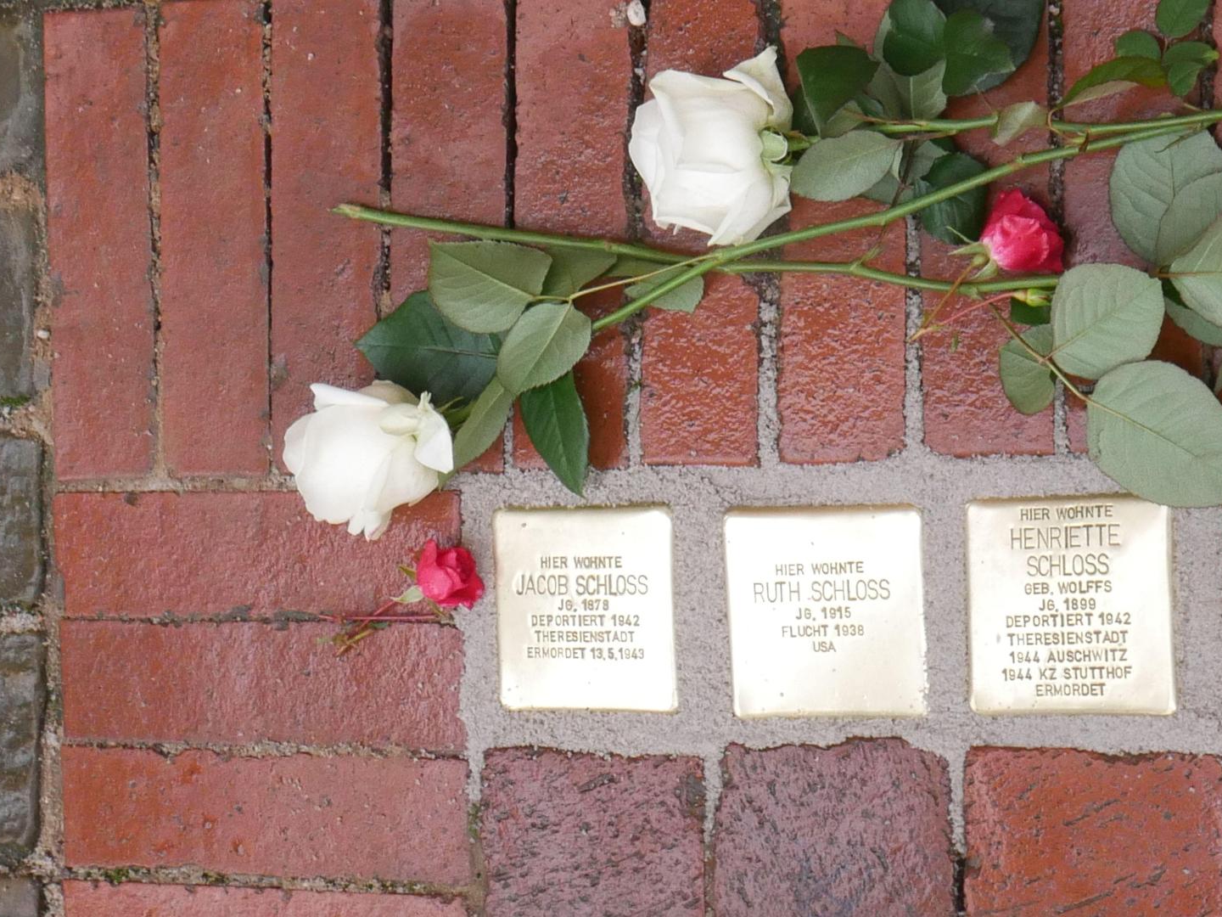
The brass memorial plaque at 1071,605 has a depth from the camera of 64 centimetres.
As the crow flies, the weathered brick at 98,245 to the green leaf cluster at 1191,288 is 54 centimetres.
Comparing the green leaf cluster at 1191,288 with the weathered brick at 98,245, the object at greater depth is the weathered brick.
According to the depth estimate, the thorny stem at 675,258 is 65 centimetres from the camera.
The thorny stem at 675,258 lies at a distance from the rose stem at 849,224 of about 9 centimetres.
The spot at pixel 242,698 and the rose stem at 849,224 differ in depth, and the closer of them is the rose stem at 849,224.
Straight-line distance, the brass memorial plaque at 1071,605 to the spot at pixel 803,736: 14 centimetres.
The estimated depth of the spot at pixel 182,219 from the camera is 71 centimetres.
